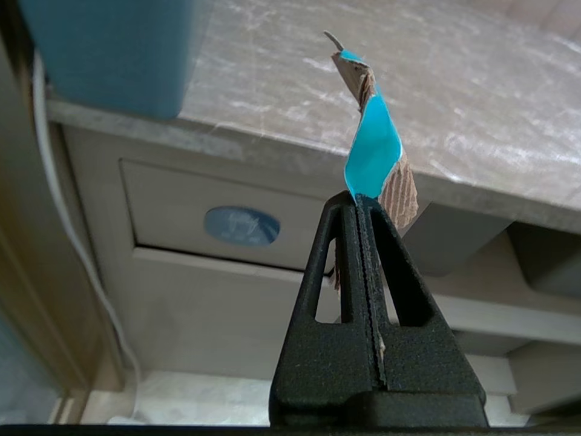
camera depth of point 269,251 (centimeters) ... 58.2
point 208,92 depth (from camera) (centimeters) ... 35.4
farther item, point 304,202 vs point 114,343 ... point 114,343
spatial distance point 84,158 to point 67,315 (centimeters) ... 32.3
